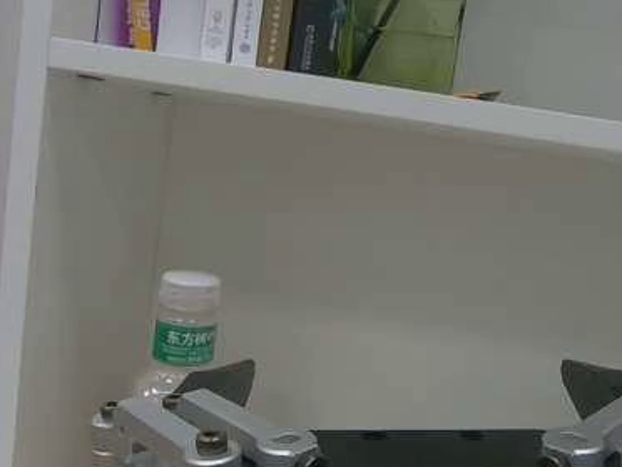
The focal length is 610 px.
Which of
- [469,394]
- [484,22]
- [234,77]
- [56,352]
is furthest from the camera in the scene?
[469,394]

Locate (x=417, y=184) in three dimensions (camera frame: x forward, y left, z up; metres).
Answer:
(0.552, -0.098, 0.045)

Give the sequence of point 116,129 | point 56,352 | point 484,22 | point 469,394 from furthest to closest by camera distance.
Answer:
point 469,394 > point 484,22 > point 116,129 > point 56,352

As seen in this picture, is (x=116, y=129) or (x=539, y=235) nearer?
(x=116, y=129)

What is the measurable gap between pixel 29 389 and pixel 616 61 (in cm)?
53.3

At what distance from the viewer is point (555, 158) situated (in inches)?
21.08

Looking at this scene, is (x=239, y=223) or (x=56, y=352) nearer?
(x=56, y=352)

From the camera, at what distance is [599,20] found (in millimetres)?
515

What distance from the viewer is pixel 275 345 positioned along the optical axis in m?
0.59

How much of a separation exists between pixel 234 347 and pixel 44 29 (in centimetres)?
33.7

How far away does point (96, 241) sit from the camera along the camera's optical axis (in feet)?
1.50

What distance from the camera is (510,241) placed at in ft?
1.80

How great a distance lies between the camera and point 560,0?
1.694 feet

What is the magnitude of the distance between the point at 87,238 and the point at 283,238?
184mm

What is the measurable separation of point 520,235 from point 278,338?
0.25 m

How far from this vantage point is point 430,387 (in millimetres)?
577

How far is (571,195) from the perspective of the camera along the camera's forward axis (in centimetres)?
53.8

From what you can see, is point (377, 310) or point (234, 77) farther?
point (377, 310)

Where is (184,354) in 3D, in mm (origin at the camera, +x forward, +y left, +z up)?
(391, 79, -75)

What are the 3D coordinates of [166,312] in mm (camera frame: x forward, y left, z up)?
(391, 90, -49)

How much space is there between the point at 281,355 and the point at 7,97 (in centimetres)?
35.8

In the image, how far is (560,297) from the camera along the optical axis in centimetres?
55.2

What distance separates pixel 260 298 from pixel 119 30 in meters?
0.28
